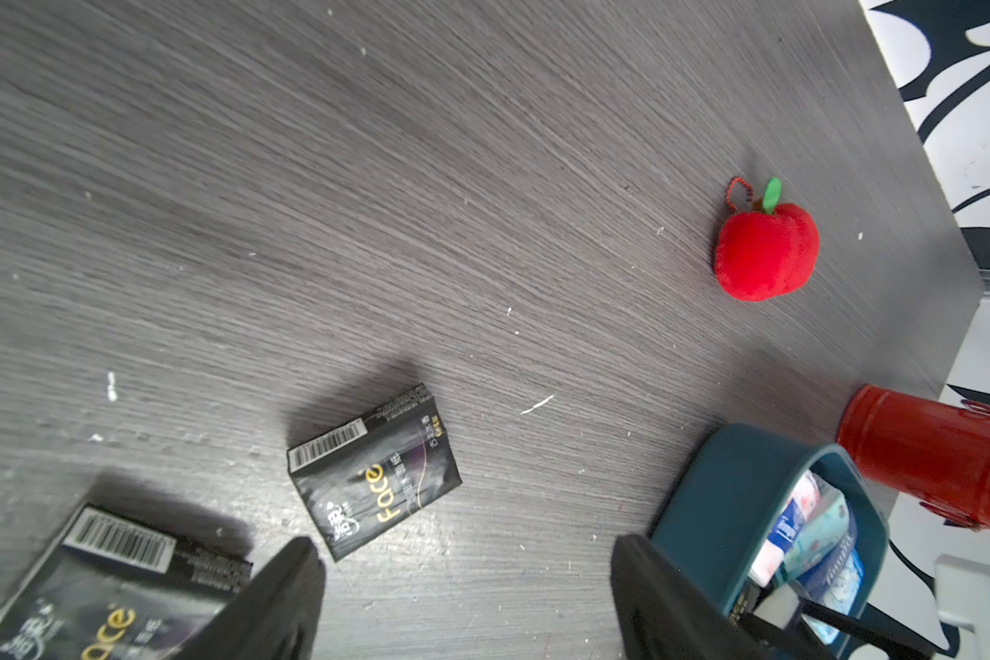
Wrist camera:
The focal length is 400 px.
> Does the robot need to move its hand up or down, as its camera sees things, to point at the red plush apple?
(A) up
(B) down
A
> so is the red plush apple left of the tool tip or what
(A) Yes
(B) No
B
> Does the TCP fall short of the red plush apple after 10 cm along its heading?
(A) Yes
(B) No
A
